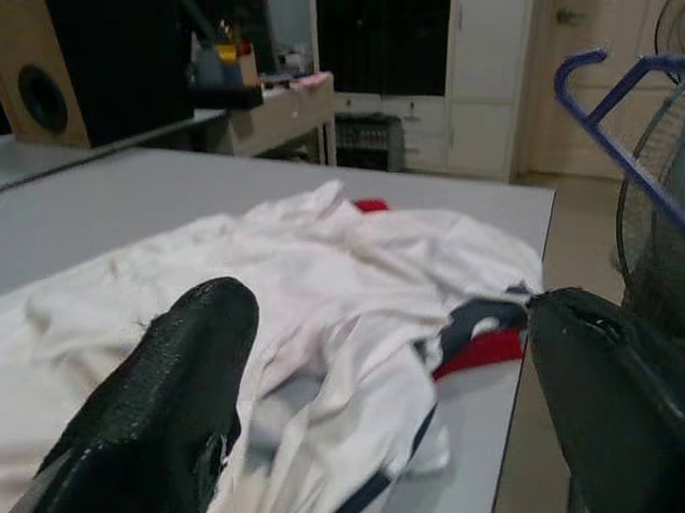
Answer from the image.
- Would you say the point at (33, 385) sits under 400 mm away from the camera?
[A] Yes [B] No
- [A]
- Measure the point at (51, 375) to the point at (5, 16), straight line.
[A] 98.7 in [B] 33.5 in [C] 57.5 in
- [B]
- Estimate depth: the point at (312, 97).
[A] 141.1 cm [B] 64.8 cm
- [A]
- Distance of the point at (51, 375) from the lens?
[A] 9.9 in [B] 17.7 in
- [A]
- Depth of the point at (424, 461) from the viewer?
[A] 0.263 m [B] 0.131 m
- [A]
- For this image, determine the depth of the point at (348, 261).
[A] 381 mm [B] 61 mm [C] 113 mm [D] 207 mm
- [A]
